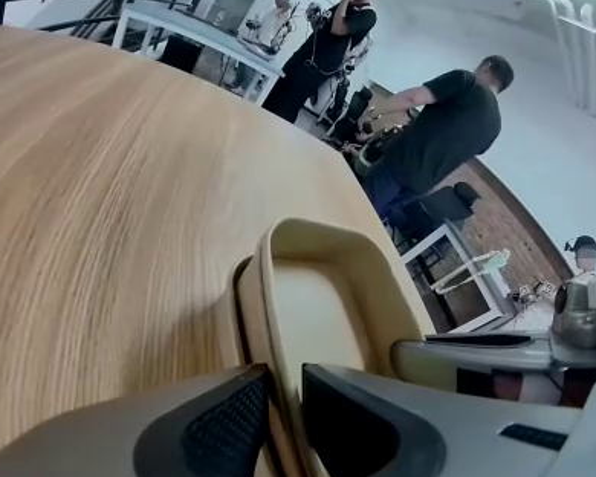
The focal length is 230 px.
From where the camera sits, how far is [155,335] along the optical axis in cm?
12.5

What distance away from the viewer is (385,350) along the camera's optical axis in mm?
150

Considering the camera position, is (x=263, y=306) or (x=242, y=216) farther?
(x=242, y=216)

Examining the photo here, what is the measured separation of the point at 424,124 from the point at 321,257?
3.870ft

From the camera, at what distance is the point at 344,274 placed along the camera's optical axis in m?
0.180

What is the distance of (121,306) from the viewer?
0.400 feet

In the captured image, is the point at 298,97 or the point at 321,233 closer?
the point at 321,233

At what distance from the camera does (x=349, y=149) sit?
2.731m

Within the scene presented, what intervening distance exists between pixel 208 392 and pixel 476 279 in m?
1.763

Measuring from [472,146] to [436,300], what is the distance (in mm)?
2172

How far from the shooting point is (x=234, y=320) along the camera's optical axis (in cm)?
12.0

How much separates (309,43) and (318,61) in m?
0.172

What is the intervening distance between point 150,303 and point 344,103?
492.6 cm

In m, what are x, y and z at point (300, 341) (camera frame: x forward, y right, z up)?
(0.140, 0.002, -0.067)

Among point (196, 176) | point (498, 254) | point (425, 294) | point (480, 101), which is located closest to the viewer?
point (196, 176)

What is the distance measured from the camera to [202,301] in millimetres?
160

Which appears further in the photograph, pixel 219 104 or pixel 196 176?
pixel 219 104

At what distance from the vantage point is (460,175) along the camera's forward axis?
253.1cm

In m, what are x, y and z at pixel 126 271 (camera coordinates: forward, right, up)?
(0.137, -0.121, -0.022)

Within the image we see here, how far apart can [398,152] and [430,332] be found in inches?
40.09

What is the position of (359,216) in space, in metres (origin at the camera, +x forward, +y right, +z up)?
(0.457, 0.125, 0.045)

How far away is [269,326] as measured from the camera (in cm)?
10.3

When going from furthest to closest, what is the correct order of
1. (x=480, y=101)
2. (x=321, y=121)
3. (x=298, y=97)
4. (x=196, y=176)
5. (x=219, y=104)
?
1. (x=321, y=121)
2. (x=298, y=97)
3. (x=480, y=101)
4. (x=219, y=104)
5. (x=196, y=176)
